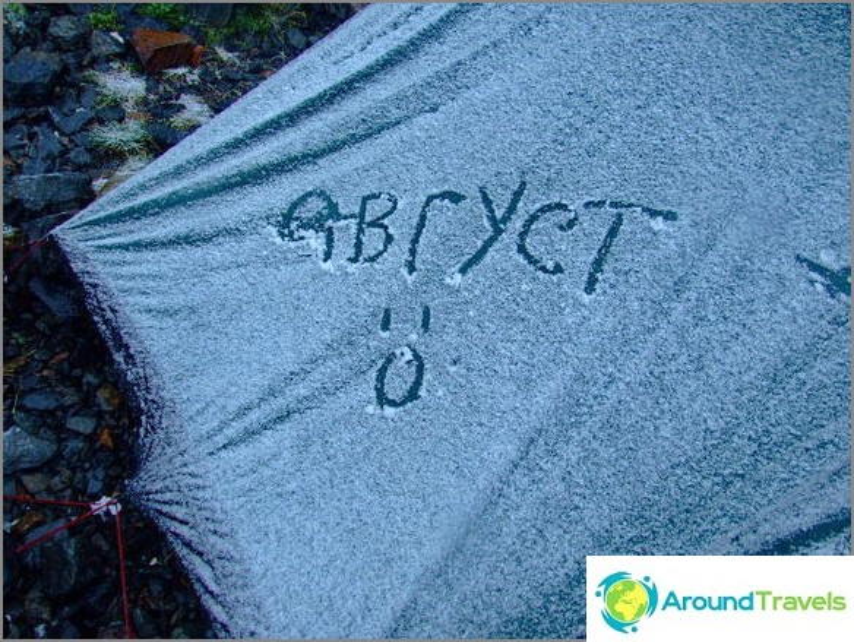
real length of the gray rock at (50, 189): 0.10 metres
